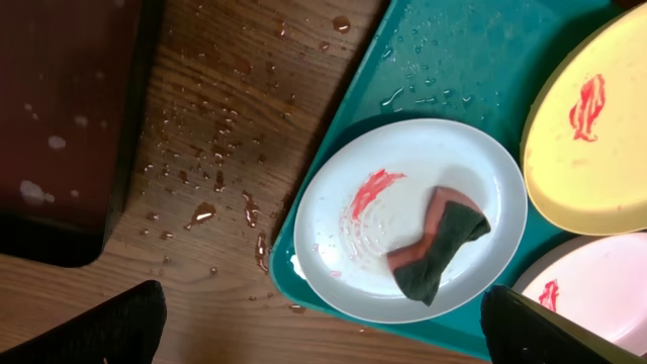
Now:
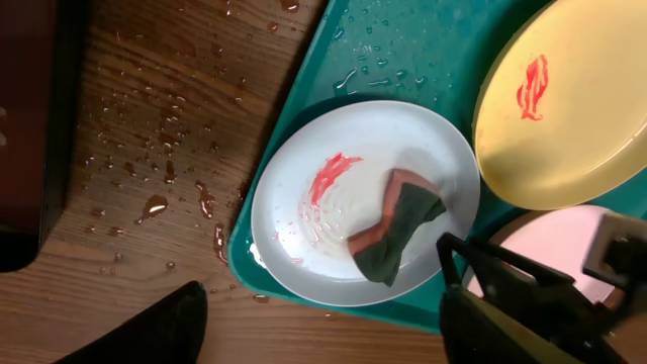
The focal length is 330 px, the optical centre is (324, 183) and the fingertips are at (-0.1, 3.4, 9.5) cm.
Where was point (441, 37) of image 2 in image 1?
[490, 57]
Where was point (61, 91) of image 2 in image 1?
[131, 105]
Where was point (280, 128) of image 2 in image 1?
[327, 143]
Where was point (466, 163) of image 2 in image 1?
[513, 183]
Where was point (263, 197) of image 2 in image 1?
[306, 209]
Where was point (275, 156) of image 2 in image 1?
[320, 170]
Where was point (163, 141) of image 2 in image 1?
[215, 151]
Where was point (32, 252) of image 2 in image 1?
[97, 250]
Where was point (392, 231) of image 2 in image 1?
[433, 249]
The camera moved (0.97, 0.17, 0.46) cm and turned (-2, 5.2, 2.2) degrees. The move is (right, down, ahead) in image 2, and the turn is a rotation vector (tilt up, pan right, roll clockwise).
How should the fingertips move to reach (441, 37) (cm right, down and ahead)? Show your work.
Match in image 1: (490, 57)
Lens distortion: small, but the parallax is too slight for a reliable depth
Depth ≈ 23.0 cm
Right of the camera = (x - centre x) × depth / focal length = (441 - 324) × 23.0 / 330 = 8.2 cm
Down from the camera = (y - centre y) × depth / focal length = (37 - 183) × 23.0 / 330 = -10.2 cm
Offset = (right, down, depth) - fingertips = (8.2, -10.2, 23.0) - (-0.1, 3.4, 9.5) = (8.3, -13.6, 13.5) cm
Between the fingers? no
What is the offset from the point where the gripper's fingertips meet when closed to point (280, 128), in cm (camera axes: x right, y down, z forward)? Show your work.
Match in image 1: (327, 143)
Lens distortion: small
Corrected for the turn = (327, 143) rotated by (2, -5.2, -2.2) degrees = (295, 132)
Shift in x = 295 - 280 = 15 px
Pixels from centre = 295 - 324 = -29 px
Depth = (focal length × move right - pixels from centre × move ahead) / shift = (330 × 0.97 - (-29) × 0.46) / 15 = (320.1 - (-13.34)) / 15 = 333.44 / 15 = 22.2 cm
Right of the camera = (x - centre x) × depth / focal length = (280 - 324) × 22.2 / 330 = -3.0 cm
Down from the camera = (y - centre y) × depth / focal length = (128 - 183) × 22.2 / 330 = -3.7 cm
Offset = (right, down, depth) - fingertips = (-3.0, -3.7, 22.2) - (-0.1, 3.4, 9.5) = (-2.9, -7.1, 12.7) cm
Between the fingers? no
